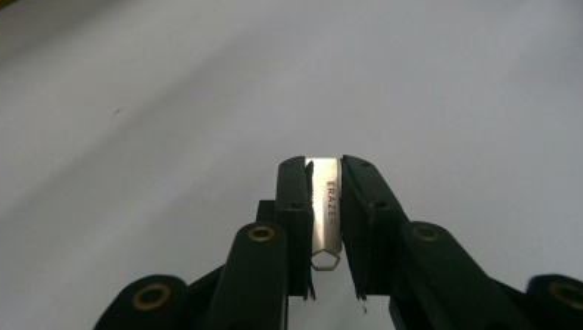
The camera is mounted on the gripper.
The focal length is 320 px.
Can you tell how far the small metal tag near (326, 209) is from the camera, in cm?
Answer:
9.0 cm.
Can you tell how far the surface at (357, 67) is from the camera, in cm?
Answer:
19.0 cm.
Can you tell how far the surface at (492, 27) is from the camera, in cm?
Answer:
21.2 cm.
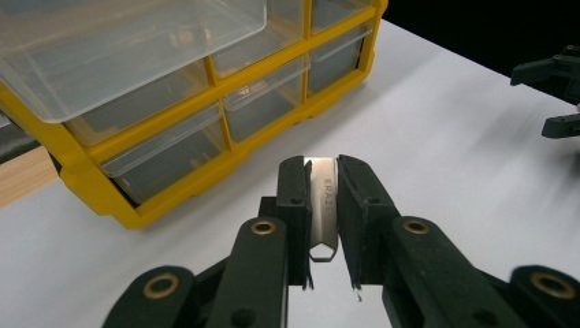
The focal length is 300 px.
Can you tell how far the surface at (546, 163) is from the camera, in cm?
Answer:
37.9 cm.
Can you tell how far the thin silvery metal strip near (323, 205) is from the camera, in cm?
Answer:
9.5 cm.
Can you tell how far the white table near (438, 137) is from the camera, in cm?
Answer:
40.4 cm.
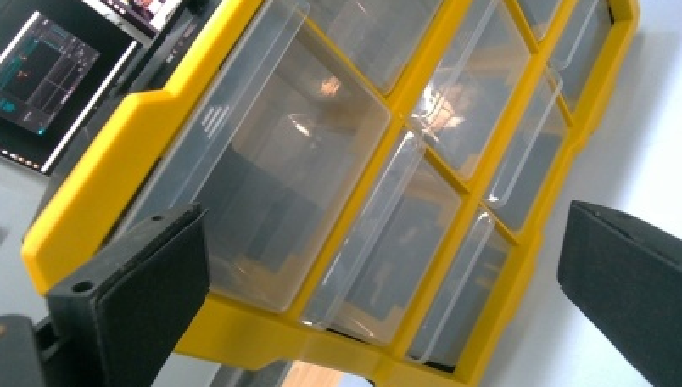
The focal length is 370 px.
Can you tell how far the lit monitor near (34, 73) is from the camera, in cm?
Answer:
124.6 cm.
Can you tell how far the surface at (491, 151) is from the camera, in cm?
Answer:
25.7 cm.
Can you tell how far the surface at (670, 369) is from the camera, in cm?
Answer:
6.6 cm.
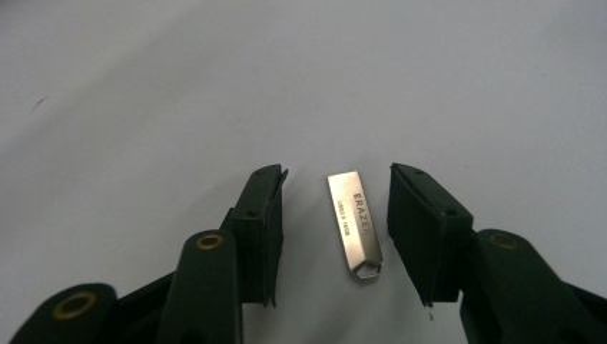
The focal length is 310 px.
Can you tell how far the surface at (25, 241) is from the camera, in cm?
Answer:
10.7 cm.
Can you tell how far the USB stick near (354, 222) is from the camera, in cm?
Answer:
11.1 cm.
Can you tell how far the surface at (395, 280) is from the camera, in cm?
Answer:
10.6 cm.
